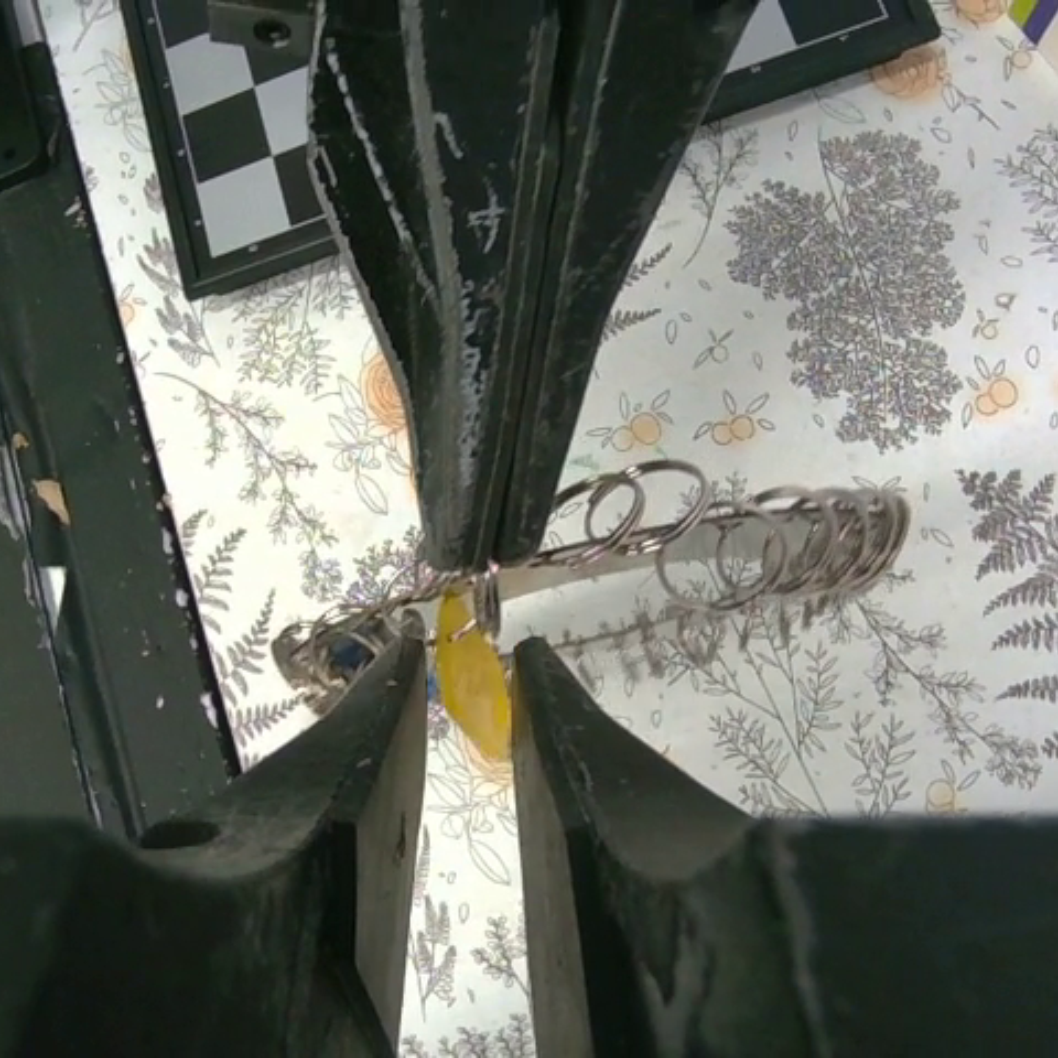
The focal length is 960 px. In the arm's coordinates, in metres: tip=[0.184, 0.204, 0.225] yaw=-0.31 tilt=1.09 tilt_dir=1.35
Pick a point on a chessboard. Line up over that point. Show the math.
Chessboard: at (225, 93)
Spot straight below the gripper: (575, 705)
Error right in the picture ≈ -0.142 m
Error up in the picture ≈ 0.262 m
Picture right, in the arm's axes = (cos(yaw), sin(yaw)) = (cos(-0.31), sin(-0.31)) = (0.952, -0.305)
Picture up, in the arm's axes = (-sin(yaw), cos(yaw)) = (0.305, 0.952)
Move = error right × picture right + error up × picture up = -0.142 × (0.952, -0.305) + 0.262 × (0.305, 0.952) = (-0.055, 0.293) m
Target = tip + move = (0.184, 0.204) + (-0.055, 0.293) = (0.129, 0.497) m
Distance to move = √((-0.055)² + 0.293²) = 0.298 m
Lined up before the move (within 0.02 m)? 0.298 ≥ 0.02, so no
